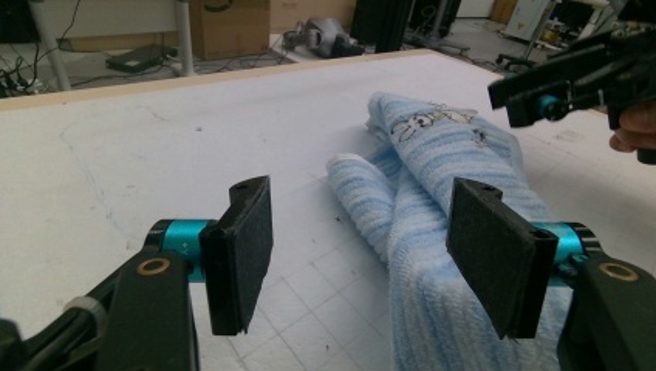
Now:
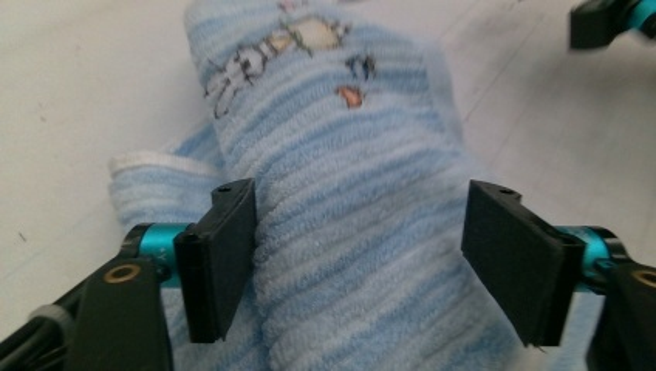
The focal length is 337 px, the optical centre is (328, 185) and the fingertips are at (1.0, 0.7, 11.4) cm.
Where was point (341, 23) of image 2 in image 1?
[467, 115]
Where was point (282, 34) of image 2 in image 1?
[439, 113]
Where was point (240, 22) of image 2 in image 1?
[414, 105]
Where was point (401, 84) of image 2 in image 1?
[497, 150]
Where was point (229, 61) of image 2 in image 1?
[410, 118]
